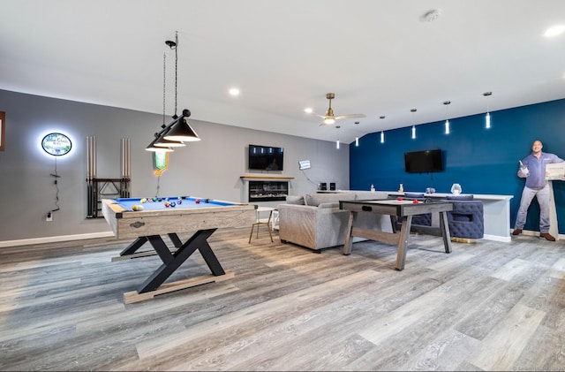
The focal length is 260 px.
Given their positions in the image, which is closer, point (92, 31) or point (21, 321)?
point (21, 321)

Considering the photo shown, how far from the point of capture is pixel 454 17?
2697mm

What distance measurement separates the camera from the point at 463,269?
334 cm

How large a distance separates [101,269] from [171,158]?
3.15 m

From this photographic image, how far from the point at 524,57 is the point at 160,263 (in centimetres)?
567

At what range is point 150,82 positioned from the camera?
4547 millimetres

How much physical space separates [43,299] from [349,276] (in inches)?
122

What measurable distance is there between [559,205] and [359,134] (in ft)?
16.8

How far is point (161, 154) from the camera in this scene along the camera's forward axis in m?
5.72

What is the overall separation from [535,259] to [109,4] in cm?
614

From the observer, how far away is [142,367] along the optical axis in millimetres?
1570

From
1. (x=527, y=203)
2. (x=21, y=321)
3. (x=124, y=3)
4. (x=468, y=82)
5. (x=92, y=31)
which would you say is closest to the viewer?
(x=21, y=321)

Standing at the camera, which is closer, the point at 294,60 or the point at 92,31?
the point at 92,31

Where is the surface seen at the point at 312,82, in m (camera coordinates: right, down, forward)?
(0.52, -1.76, 4.50)

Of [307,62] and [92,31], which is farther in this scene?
[307,62]

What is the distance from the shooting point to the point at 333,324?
2049 millimetres

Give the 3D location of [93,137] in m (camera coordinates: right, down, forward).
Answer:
(-3.69, -0.95, 5.13)

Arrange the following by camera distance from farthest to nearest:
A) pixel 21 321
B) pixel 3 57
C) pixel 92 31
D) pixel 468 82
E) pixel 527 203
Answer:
pixel 527 203
pixel 468 82
pixel 3 57
pixel 92 31
pixel 21 321

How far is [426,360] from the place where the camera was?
5.40 feet

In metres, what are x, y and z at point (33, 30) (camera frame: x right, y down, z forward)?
(-2.81, -1.75, 2.97)

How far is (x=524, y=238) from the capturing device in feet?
17.3

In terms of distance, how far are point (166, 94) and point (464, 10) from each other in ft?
15.6

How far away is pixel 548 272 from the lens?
3.24 metres
